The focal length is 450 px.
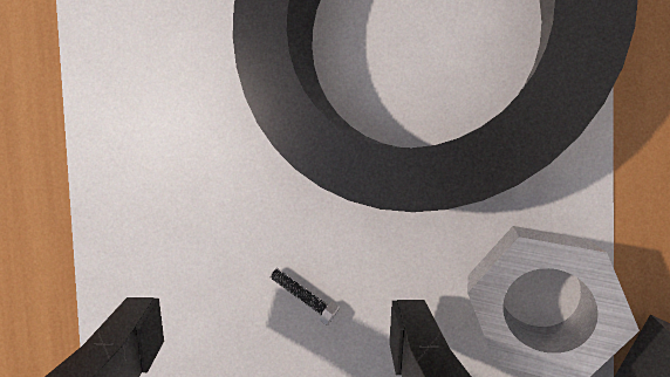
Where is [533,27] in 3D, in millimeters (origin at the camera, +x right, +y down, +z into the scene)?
(62, -51, 142)

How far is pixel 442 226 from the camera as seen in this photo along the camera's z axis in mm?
155

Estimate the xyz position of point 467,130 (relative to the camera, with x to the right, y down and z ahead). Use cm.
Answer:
(4.4, -1.9, 15.0)

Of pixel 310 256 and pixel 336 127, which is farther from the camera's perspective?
pixel 310 256

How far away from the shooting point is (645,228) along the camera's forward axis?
0.455ft

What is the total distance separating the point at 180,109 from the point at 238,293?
0.077 m

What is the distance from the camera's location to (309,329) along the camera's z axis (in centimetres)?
17.2

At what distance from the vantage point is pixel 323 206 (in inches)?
6.57

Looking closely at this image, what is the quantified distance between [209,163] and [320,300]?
6.9 cm

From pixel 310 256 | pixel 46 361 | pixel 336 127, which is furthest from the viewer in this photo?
pixel 46 361

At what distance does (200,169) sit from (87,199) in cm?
6.0

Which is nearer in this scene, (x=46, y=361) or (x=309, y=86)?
(x=309, y=86)

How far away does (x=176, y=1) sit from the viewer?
178 mm

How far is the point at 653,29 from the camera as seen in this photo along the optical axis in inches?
5.28

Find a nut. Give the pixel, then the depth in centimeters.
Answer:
[567,338], 13.5 centimeters

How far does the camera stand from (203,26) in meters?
0.175

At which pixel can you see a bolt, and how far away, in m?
[306, 296], 0.165 m

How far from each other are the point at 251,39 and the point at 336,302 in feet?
0.320

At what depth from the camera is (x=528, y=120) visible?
0.403ft
